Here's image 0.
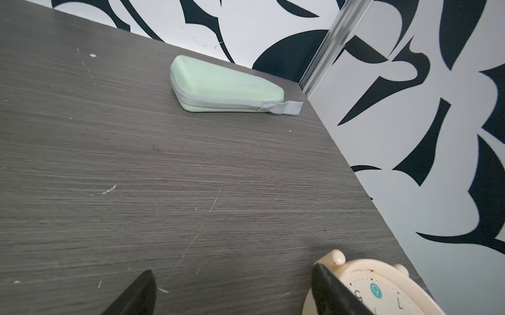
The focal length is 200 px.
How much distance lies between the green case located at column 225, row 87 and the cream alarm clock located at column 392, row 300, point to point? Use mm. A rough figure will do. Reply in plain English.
Around 258 mm.
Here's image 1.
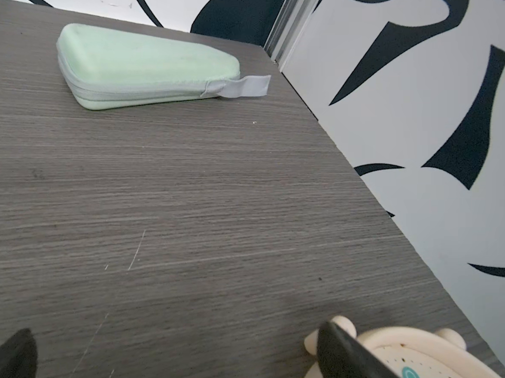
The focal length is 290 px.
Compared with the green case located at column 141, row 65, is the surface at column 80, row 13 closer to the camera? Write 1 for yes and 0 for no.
0
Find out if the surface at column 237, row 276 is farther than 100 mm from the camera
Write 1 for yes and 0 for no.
1
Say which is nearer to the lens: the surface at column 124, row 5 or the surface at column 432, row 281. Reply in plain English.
I'd say the surface at column 432, row 281.
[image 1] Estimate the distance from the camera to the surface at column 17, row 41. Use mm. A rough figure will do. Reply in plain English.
238 mm or so.
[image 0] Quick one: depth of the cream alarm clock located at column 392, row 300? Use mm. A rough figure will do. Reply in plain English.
166 mm from the camera.
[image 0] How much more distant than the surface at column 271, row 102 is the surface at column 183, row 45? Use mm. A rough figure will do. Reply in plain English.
By about 91 mm.
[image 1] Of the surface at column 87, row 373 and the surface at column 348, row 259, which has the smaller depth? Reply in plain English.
That would be the surface at column 87, row 373.
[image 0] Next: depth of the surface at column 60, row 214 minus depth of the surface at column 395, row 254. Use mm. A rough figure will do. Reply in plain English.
Depth difference is -111 mm.
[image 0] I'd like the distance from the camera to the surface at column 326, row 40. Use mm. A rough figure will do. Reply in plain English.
Roughly 458 mm.
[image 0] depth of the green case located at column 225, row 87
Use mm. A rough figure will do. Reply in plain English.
Roughly 252 mm from the viewpoint.
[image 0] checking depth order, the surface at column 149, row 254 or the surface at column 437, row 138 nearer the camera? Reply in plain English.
That would be the surface at column 149, row 254.
